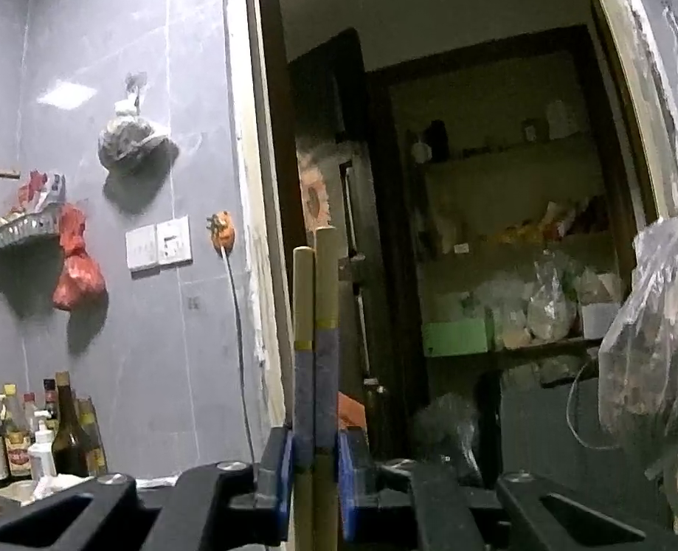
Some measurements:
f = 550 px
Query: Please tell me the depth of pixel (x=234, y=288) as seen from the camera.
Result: about 101.0 cm
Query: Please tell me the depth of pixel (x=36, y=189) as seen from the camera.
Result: about 115.5 cm
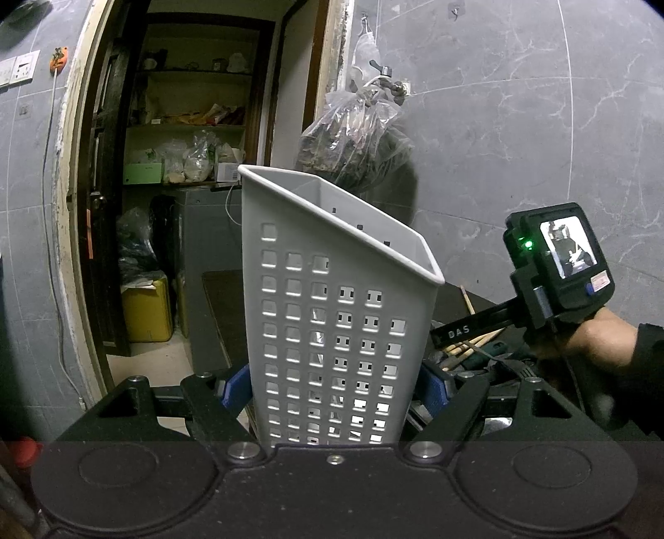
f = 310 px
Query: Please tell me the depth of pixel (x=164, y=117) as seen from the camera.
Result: about 148.9 cm
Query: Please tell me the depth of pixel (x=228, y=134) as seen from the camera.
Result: about 174.1 cm
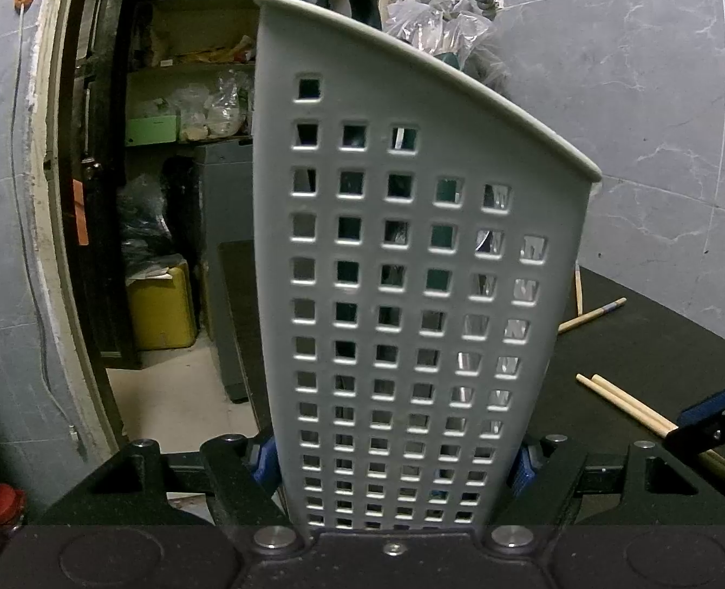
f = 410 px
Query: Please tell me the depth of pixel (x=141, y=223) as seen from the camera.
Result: about 147.2 cm
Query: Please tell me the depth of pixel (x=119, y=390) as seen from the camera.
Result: about 133.7 cm
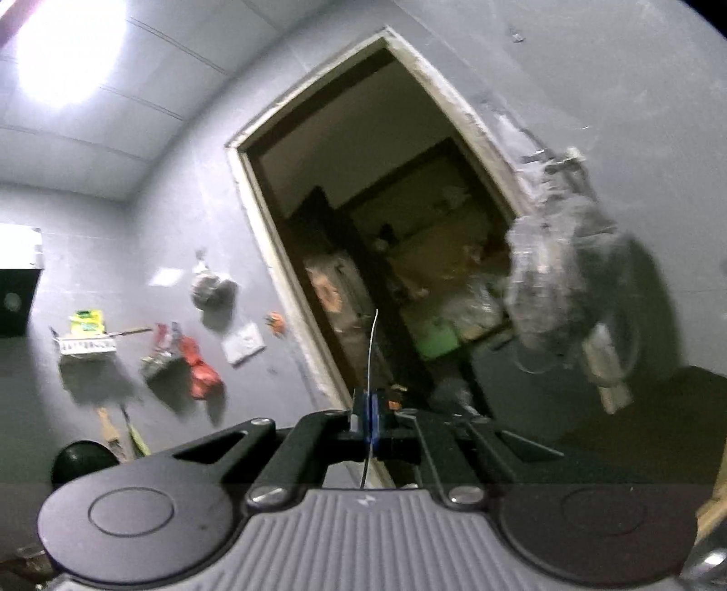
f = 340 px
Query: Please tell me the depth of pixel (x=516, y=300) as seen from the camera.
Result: about 53.2 cm
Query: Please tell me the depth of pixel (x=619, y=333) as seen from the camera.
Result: about 62.4 cm
